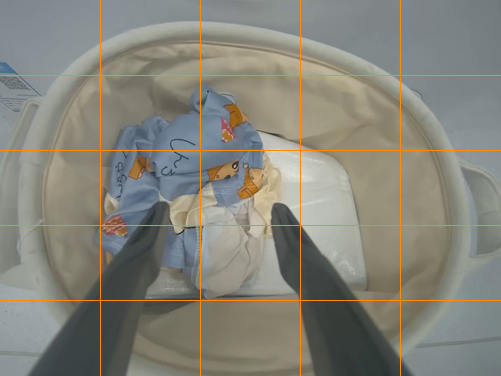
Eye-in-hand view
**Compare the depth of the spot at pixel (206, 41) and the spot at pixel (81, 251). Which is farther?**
The spot at pixel (206, 41) is the farther one.

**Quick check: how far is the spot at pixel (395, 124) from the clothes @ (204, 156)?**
The distance is about 16.3 cm.

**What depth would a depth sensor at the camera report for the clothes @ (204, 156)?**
Roughly 19.1 cm.

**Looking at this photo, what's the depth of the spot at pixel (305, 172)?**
Looks like 28.6 cm.

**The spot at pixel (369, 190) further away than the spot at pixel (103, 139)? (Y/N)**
Y

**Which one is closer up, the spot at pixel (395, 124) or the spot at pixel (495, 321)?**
The spot at pixel (395, 124) is the nearer one.

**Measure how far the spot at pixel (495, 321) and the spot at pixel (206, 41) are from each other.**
~56.7 cm

